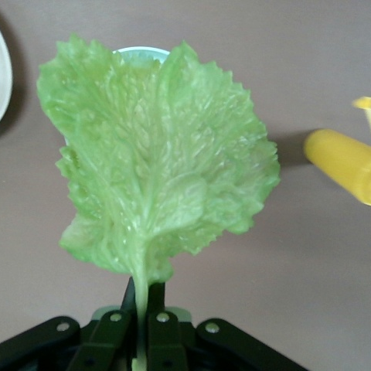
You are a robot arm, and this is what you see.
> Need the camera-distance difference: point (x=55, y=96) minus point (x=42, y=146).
About -28.6 cm.
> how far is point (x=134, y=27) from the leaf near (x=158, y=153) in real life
Around 28.4 cm.
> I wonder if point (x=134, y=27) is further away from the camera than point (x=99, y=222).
Yes
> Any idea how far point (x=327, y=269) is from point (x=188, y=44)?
It comes to 38.8 cm.
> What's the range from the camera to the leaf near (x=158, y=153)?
Roughly 13.5 cm.
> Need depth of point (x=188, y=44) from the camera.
It's 36.0 cm away.
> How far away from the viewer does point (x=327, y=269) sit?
Maybe 47.6 cm.
